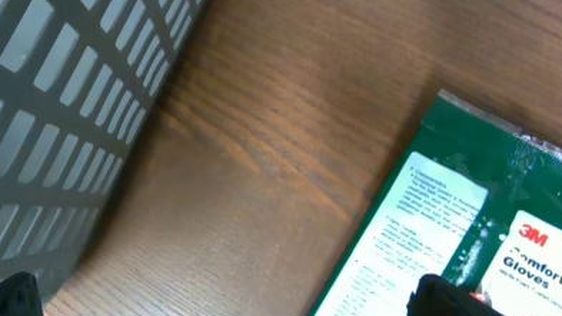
The distance separating the green glove package from the fingertips is 25 centimetres.
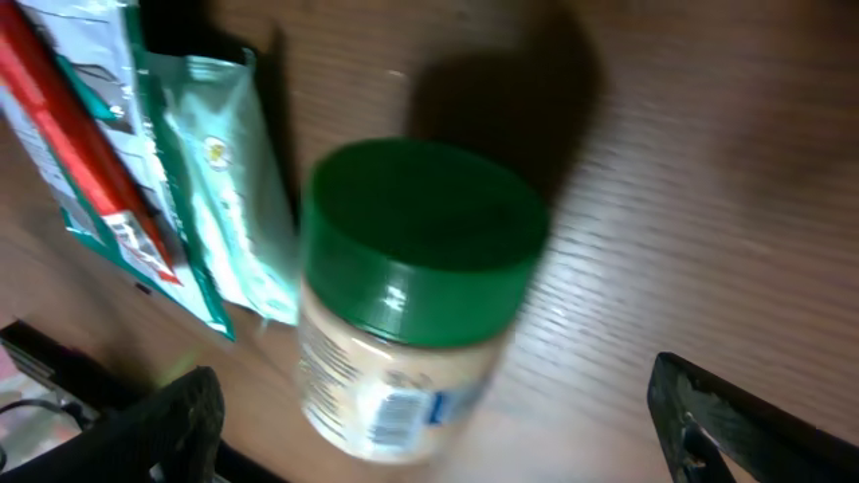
The distance separating the white barcode label at pixel (400, 415) from the fingertips is 3 centimetres.
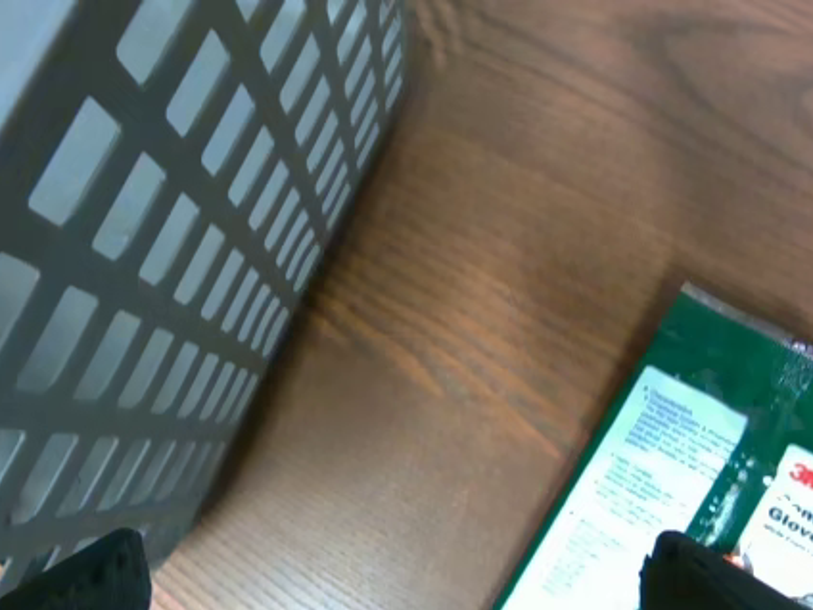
The distance separating the green glove package from the fingertips is 25 centimetres.
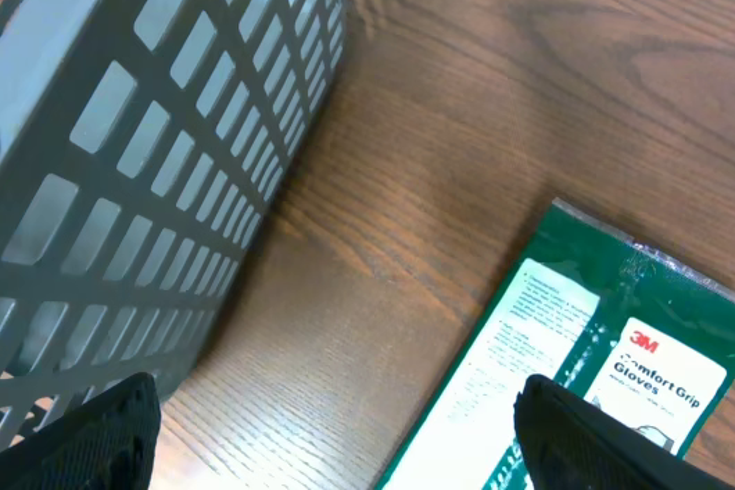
The distance separating the package from the fingertips is 25 centimetres.
